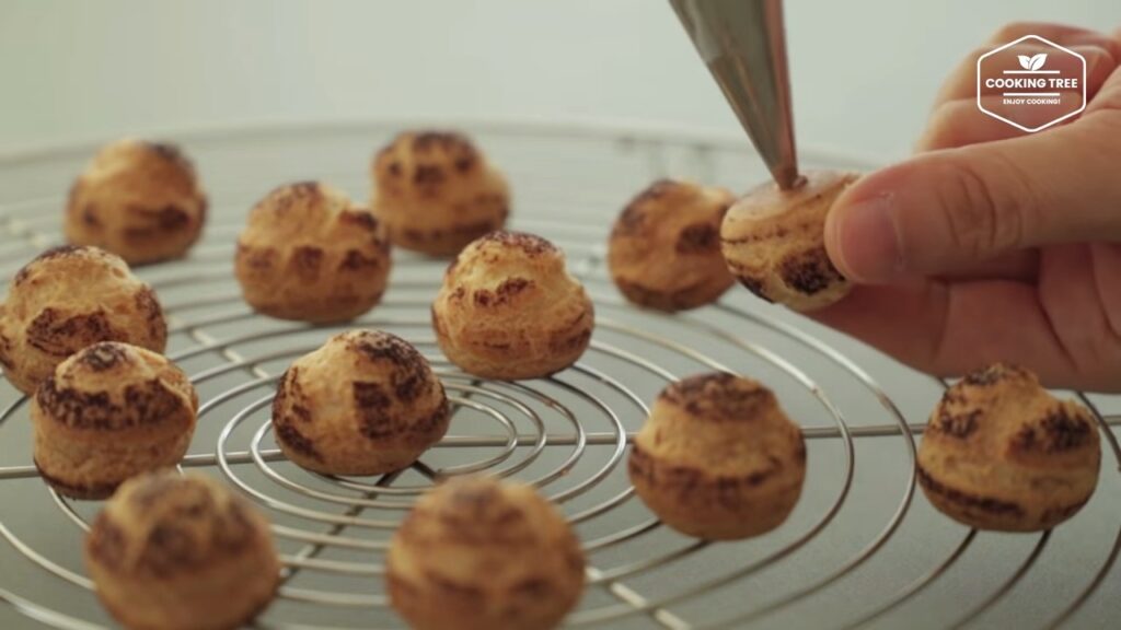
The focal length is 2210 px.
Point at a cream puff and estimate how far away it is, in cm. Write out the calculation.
Position in the image: (1008, 453)
Edges: (923, 438), (1100, 466)
Size in the image = √((1100 − 923)² + (466 − 438)²) = 179 px
Physical size ≈ 3.0 cm
Distance = focal length × physical size / size in the image = 2210 × 3.0 / 179 = 37.0 cm
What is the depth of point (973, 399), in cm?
37.2
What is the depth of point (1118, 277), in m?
0.43
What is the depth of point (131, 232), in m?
0.49
